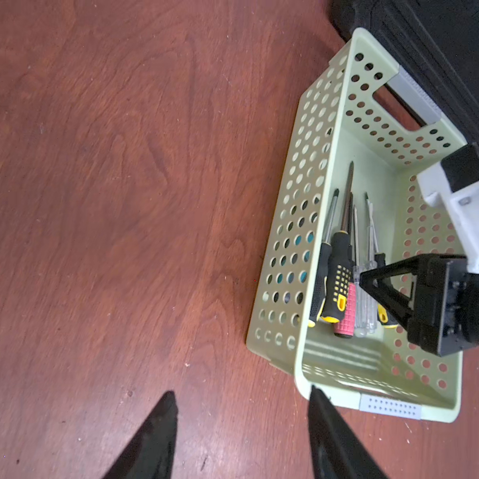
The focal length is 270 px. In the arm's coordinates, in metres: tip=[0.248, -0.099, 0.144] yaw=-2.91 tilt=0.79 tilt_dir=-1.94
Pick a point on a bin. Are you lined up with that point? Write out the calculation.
Bin: at (299, 208)
Going straight down, the gripper lands at: (161, 338)
Error right in the image ≈ 0.100 m
Error up in the image ≈ 0.099 m
Image right, in the arm's axes = (cos(yaw), sin(yaw)) = (cos(-2.91), sin(-2.91)) = (-0.973, -0.230)
Image up, in the arm's axes = (-sin(yaw), cos(yaw)) = (0.230, -0.973)
Move = error right × image right + error up × image up = 0.100 × (-0.973, -0.230) + 0.099 × (0.230, -0.973) = (-0.075, -0.119) m
Goal = tip + move = (0.248, -0.099) + (-0.075, -0.119) = (0.173, -0.218) m
Distance to move = √((-0.075)² + (-0.119)²) = 0.141 m
Lined up (within 0.02 m)? 0.141 ≥ 0.02, so no
